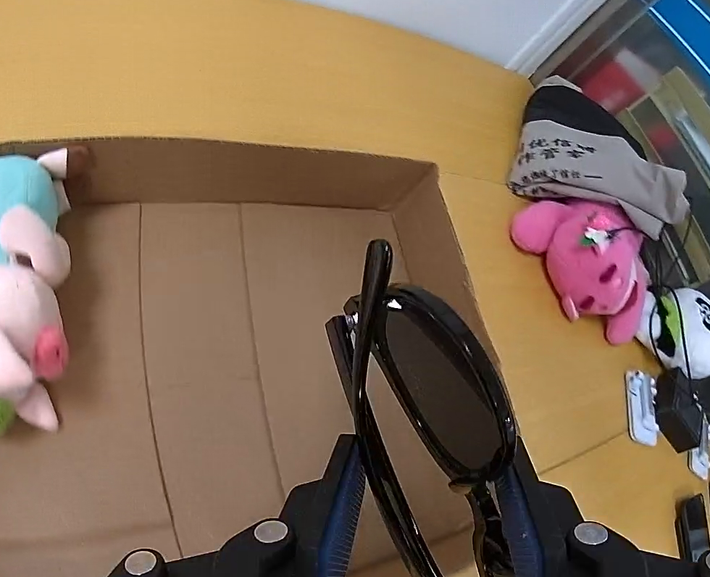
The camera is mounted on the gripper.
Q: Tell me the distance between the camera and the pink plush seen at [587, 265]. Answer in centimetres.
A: 49.2 cm.
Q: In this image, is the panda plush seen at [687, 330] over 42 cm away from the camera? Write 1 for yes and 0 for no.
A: 1
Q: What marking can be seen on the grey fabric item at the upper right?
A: It has dark printed Chinese characters on it.
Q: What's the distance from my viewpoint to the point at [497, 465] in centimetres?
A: 9.2 cm.
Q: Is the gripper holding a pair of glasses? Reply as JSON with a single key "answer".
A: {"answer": "yes"}
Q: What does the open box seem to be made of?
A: Brown cardboard
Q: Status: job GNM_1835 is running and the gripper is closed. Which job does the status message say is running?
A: The job that is running is GNM_1835.
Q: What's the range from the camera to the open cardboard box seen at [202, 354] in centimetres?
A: 33.0 cm.
